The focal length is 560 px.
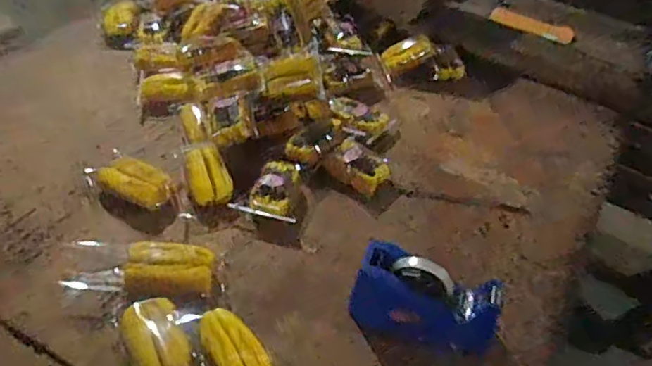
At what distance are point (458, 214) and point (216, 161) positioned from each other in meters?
0.42

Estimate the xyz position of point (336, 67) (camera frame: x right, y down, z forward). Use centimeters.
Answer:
(2.1, -24.0, 115.3)

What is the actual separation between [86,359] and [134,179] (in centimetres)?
29.0

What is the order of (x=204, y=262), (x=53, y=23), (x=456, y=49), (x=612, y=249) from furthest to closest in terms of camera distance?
(x=53, y=23)
(x=456, y=49)
(x=612, y=249)
(x=204, y=262)

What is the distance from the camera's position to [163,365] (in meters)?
0.69

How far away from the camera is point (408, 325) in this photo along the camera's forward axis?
2.398 ft

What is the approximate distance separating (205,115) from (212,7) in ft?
1.02

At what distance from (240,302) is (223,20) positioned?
66.9cm

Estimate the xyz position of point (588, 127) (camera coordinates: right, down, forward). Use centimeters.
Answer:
(52.3, -11.1, 110.5)

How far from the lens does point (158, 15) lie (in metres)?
1.24

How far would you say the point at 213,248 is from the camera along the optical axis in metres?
0.86

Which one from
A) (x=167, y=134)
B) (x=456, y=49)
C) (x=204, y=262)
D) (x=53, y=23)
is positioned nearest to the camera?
(x=204, y=262)

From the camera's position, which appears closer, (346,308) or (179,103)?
(346,308)

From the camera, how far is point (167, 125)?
102.7 cm

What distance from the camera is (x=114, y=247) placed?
2.763ft

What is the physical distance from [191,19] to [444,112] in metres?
0.58

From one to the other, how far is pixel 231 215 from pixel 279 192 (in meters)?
0.09

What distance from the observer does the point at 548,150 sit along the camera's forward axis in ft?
3.43

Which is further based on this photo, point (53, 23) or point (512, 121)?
point (53, 23)

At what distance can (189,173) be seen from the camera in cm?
91.0

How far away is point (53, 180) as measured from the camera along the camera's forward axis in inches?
36.63

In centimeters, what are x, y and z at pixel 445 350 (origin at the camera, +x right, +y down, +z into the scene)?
(15.4, 21.7, 71.9)

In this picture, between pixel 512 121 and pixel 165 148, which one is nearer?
pixel 165 148
